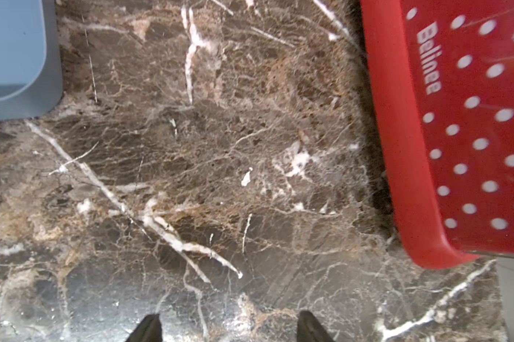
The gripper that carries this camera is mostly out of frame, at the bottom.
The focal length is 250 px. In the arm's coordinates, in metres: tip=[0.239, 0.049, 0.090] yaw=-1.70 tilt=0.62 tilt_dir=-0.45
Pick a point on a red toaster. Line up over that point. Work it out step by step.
Red toaster: at (486, 121)
Where the gripper would land: (204, 276)
Offset right in the image ≈ 0.154 m
Offset up in the image ≈ 0.093 m
Image right, in the arm's axes = (cos(yaw), sin(yaw)) = (cos(-1.70), sin(-1.70)) = (-0.129, -0.992)
Image up, in the arm's axes = (-sin(yaw), cos(yaw)) = (0.992, -0.129)
Move = offset right * image right + offset up * image up = 0.154 * (-0.129, -0.992) + 0.093 * (0.992, -0.129) = (0.072, -0.165) m
New position = tip + move = (0.239, 0.049) + (0.072, -0.165) = (0.311, -0.116) m
Distance to move = sqrt(0.072^2 + (-0.165)^2) = 0.180 m
Lined up to begin with (within 0.02 m)? 0.180 >= 0.02, so no
